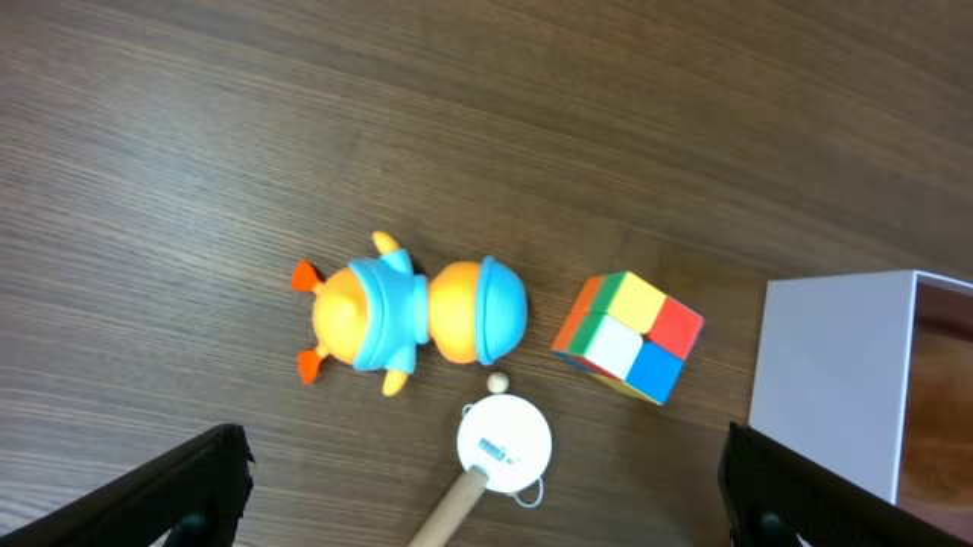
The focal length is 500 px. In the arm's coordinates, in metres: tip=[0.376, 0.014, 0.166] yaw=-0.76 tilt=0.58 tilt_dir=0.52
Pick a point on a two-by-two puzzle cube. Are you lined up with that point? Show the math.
Two-by-two puzzle cube: pixel (630, 331)
Going straight down, the gripper lands at: (422, 367)
Error right in the picture: about 0.097 m
Error up in the picture: about 0.021 m
Picture right, in the arm's axes = (cos(yaw), sin(yaw)) = (cos(-0.76), sin(-0.76)) = (0.725, -0.689)
Picture up, in the arm's axes = (-sin(yaw), cos(yaw)) = (0.689, 0.725)
Move = error right * picture right + error up * picture up = 0.097 * (0.725, -0.689) + 0.021 * (0.689, 0.725) = (0.085, -0.052) m
Target = tip + move = (0.376, 0.014) + (0.085, -0.052) = (0.461, -0.038) m
Distance to move = sqrt(0.085^2 + (-0.052)^2) = 0.100 m
Lined up (within 0.02 m)? 0.100 >= 0.02, so no
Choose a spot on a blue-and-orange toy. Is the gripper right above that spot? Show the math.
Blue-and-orange toy: pixel (380, 313)
Going straight down, the gripper lands at: (422, 367)
Error right in the picture: about -0.023 m
Error up in the picture: about 0.028 m
Picture right, in the arm's axes = (cos(yaw), sin(yaw)) = (cos(-0.76), sin(-0.76)) = (0.725, -0.689)
Picture up, in the arm's axes = (-sin(yaw), cos(yaw)) = (0.689, 0.725)
Move = error right * picture right + error up * picture up = -0.023 * (0.725, -0.689) + 0.028 * (0.689, 0.725) = (0.003, 0.036) m
Target = tip + move = (0.376, 0.014) + (0.003, 0.036) = (0.379, 0.050) m
Distance to move = sqrt(0.003^2 + 0.036^2) = 0.036 m
Lined up (within 0.02 m)? 0.036 >= 0.02, so no
